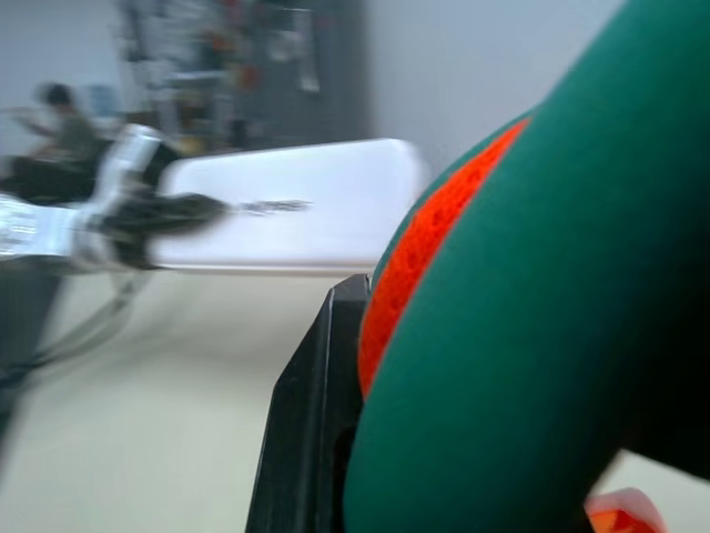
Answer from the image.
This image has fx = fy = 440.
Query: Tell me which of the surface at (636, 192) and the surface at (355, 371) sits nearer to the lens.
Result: The surface at (636, 192)
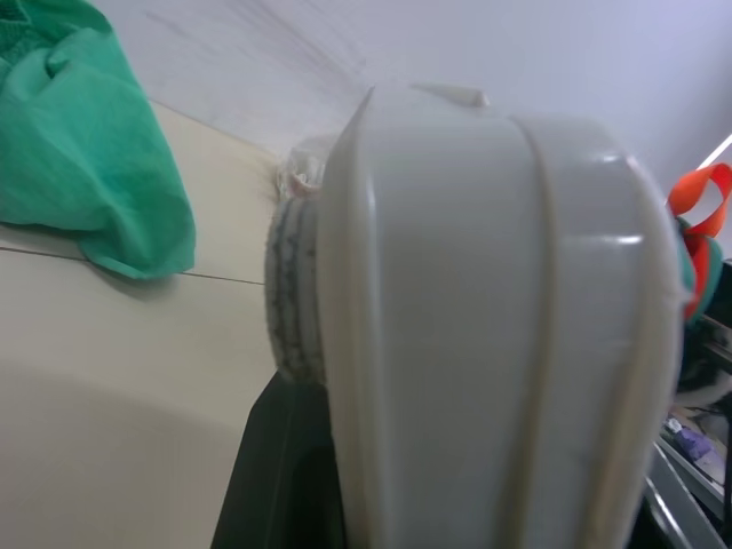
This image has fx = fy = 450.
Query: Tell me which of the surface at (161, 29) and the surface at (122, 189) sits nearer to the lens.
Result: The surface at (122, 189)
